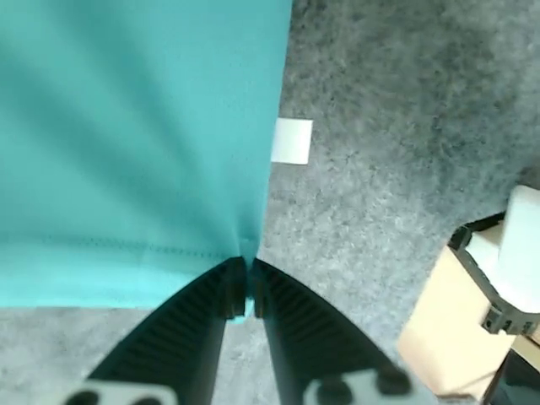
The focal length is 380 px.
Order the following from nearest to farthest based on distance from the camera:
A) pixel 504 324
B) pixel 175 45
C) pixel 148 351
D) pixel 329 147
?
pixel 148 351 < pixel 175 45 < pixel 329 147 < pixel 504 324

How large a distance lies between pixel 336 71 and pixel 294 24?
0.065 feet

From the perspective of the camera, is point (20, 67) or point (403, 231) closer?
point (20, 67)

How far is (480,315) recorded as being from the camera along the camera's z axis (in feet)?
0.57

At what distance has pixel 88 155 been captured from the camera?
0.12 meters

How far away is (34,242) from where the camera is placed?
126mm

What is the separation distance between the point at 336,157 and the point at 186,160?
5.2 cm

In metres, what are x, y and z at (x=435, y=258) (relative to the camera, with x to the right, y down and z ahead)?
(0.069, 0.023, 0.159)

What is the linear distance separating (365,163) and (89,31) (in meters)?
0.10

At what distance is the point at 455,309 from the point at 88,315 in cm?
15.3

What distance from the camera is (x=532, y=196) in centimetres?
13.5

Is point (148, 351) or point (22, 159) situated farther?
point (22, 159)

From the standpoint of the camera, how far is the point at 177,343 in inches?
3.57

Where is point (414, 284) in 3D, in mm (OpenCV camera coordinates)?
(62, 35, 163)

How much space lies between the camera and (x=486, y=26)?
0.12 m

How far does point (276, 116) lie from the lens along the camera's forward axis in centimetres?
12.2

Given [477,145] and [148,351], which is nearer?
[148,351]

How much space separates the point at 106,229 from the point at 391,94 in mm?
106

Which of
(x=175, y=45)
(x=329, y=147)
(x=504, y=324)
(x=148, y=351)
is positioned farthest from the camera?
(x=504, y=324)

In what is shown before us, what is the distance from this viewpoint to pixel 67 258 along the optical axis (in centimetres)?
12.9

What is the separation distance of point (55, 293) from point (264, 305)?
0.07m

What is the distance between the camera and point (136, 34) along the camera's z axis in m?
0.11

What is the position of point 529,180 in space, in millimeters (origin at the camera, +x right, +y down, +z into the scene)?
(100, -9, 147)
